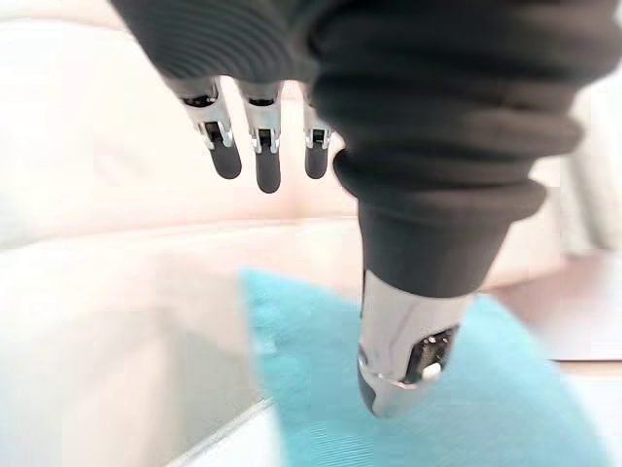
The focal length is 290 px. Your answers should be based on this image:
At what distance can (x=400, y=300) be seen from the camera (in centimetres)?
6.6

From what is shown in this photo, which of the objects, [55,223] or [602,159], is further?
[602,159]

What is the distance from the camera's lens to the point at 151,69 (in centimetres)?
27.4

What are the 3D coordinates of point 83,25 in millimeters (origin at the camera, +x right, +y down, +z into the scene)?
(-196, -179, 244)

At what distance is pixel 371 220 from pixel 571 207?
70.9 cm

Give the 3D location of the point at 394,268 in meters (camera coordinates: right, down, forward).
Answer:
(0.016, 0.006, 0.063)

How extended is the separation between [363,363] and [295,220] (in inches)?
11.91

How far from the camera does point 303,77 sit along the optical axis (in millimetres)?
62

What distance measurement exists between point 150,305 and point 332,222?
268 mm

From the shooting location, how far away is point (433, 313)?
65 mm

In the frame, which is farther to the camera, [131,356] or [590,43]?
[131,356]

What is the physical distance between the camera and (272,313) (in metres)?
0.21

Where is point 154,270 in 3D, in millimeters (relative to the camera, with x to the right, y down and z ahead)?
(-134, 24, 240)

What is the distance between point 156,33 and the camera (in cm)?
6.7

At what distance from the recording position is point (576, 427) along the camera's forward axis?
0.690 ft

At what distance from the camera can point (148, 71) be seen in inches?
10.69

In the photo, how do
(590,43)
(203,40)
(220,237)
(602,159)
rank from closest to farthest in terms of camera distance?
(590,43), (203,40), (220,237), (602,159)

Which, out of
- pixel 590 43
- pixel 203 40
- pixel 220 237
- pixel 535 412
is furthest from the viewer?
pixel 220 237

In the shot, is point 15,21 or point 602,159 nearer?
point 15,21

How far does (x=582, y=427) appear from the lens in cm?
21.5

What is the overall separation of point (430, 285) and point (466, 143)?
2.8cm

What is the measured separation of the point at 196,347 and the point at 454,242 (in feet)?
0.82
